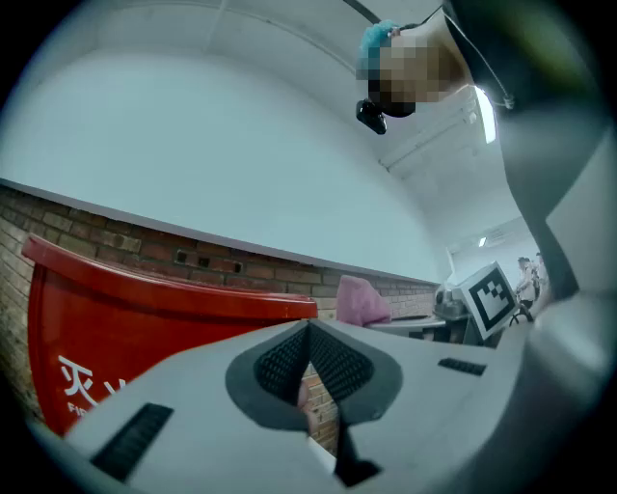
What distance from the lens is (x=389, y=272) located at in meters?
0.823

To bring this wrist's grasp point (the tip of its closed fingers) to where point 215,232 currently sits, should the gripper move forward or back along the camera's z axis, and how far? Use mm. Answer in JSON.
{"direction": "forward", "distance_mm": 239}

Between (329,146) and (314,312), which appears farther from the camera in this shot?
(329,146)

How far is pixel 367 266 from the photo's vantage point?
69.2 centimetres

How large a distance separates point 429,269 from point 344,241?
1.499 m

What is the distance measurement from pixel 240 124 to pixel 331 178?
0.469 meters

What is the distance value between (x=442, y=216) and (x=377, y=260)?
6.856ft

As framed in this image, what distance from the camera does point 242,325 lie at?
12.4 centimetres

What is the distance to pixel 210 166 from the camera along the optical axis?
0.365 meters

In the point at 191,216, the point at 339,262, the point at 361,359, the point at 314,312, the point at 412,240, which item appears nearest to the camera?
the point at 361,359

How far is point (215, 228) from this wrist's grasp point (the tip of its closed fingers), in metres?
0.367

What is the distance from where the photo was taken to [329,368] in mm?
80

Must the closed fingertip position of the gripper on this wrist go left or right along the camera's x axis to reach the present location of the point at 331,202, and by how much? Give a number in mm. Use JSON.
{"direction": "right", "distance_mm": 93}

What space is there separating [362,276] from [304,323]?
32.62 inches

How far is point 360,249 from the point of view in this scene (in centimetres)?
68.2

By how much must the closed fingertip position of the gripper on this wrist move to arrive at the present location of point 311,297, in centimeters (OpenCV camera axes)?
(0.6, 16.9, 51.6)

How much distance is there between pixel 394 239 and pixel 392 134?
131.6 centimetres

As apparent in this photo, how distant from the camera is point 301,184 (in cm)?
55.3

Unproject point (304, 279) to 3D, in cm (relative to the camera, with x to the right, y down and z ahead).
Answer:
(-1.9, 13.8, 62.5)

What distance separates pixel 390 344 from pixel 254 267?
20.34 inches

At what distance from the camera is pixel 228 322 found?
11.7 centimetres

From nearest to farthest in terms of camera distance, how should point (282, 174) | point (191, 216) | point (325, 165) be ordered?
point (191, 216) → point (282, 174) → point (325, 165)

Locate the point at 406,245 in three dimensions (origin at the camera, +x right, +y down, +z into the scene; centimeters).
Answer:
(80.2, -1.7, 106.8)

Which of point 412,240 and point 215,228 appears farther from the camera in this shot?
point 412,240

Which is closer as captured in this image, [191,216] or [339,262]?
[191,216]

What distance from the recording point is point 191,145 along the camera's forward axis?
334 millimetres

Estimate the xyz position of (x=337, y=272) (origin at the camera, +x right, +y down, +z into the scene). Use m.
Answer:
(0.151, 0.129, 0.737)
